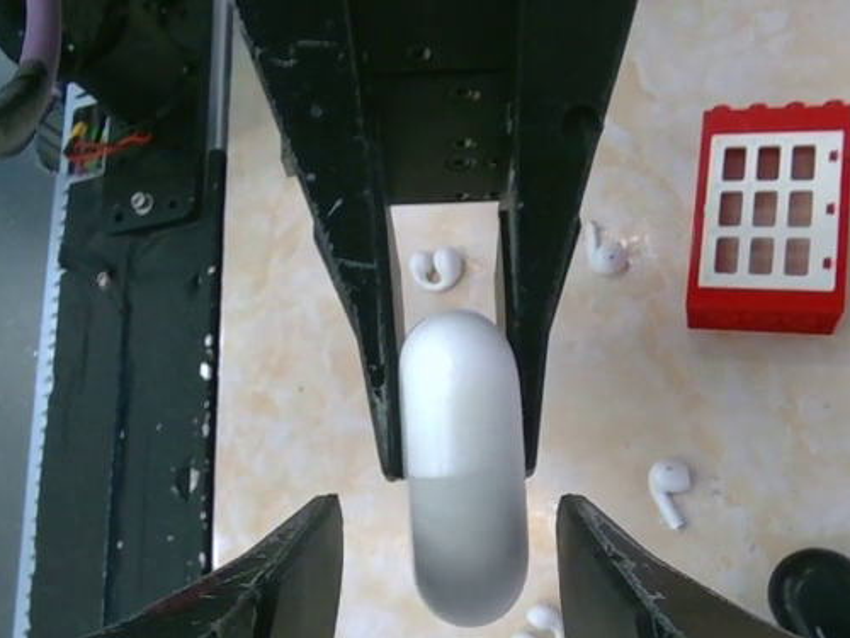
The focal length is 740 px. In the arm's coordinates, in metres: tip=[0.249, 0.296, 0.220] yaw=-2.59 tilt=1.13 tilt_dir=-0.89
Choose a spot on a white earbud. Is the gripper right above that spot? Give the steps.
White earbud: pixel (667, 472)
Where the gripper would land: (450, 515)
Offset right in the picture: about 0.043 m
Offset up in the picture: about 0.038 m
Picture right, in the arm's axes = (cos(yaw), sin(yaw)) = (cos(-2.59), sin(-2.59)) = (-0.852, -0.524)
Picture up, in the arm's axes = (-sin(yaw), cos(yaw)) = (0.524, -0.852)
Move = offset right * picture right + offset up * picture up = 0.043 * (-0.852, -0.524) + 0.038 * (0.524, -0.852) = (-0.017, -0.055) m
Goal = tip + move = (0.249, 0.296) + (-0.017, -0.055) = (0.232, 0.241) m
Length of the move = sqrt((-0.017)^2 + (-0.055)^2) = 0.058 m
Lined up (within 0.02 m)? 0.058 >= 0.02, so no
